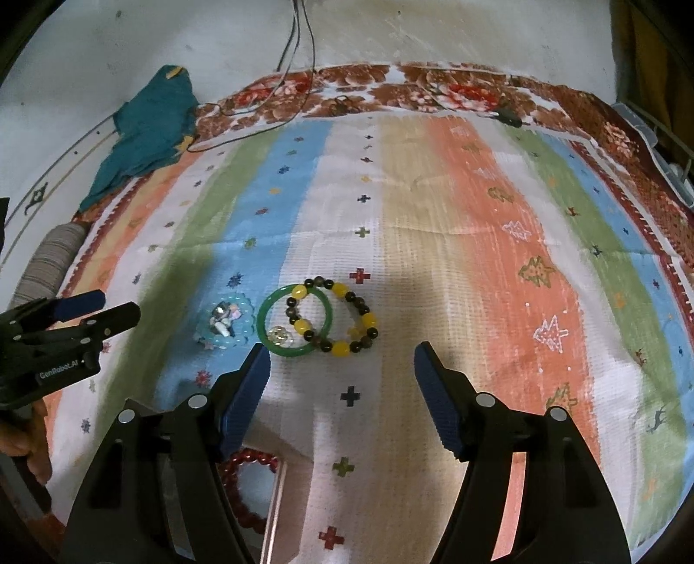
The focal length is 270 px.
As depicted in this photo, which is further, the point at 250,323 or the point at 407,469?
the point at 250,323

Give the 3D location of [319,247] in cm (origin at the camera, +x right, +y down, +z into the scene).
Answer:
(-2.9, -3.9, 28.8)

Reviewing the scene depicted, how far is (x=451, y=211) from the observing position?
295 mm

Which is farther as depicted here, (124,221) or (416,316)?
(124,221)

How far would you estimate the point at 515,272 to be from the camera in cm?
23.4

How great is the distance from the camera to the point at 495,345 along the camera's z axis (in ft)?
0.650

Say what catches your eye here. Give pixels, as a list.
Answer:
- metal box [273,508]
- light-blue bead bracelet [226,323]
- red bead bracelet [243,464]
- yellow-and-dark bead bracelet [338,317]
- green bangle [295,321]

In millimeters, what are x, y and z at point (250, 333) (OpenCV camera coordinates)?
(-90, 48, 238)

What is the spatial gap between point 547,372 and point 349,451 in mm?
177

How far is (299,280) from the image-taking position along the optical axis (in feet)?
0.868

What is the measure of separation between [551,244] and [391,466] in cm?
29.5

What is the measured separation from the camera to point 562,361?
174 mm

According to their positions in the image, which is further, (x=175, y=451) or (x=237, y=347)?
(x=237, y=347)

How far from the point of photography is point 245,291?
0.270 m

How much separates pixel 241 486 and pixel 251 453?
0.105 ft

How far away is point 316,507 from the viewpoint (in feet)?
0.452

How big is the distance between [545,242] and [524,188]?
0.115 meters

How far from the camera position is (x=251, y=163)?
0.448 meters
